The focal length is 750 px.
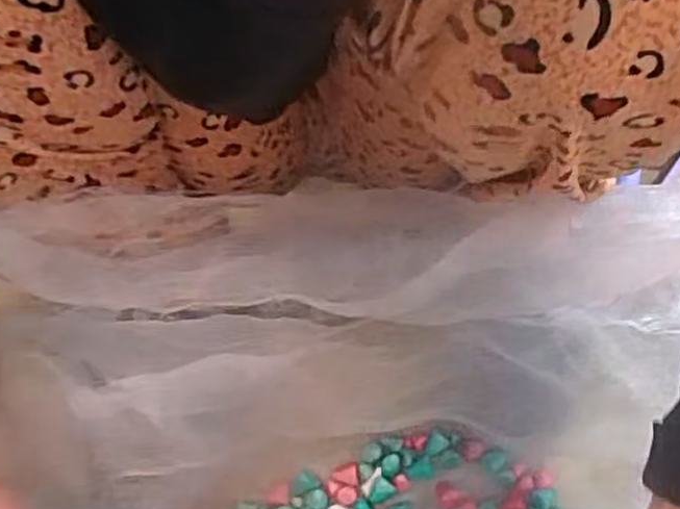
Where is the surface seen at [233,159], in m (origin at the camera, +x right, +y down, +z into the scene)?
(-0.050, -0.046, 0.407)

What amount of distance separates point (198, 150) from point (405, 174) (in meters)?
0.11

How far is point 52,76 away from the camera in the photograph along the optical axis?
9.78 inches

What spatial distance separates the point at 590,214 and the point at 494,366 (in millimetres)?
108

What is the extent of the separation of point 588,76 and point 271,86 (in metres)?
0.11

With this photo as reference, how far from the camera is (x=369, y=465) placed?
44.4 cm

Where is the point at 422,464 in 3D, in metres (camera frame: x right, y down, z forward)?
(0.051, 0.128, 0.444)

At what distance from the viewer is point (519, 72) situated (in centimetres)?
19.3

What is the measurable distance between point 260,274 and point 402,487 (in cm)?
16.5

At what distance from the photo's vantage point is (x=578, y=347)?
449 mm

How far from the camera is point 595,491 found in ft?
1.39

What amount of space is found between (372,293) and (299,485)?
0.16m

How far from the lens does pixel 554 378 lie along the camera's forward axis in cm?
43.6

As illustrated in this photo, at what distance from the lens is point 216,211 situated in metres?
0.38

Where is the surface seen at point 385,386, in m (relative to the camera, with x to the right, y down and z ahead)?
(0.027, 0.074, 0.416)

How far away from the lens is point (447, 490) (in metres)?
0.43

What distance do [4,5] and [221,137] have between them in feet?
0.54

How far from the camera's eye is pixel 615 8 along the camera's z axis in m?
0.16
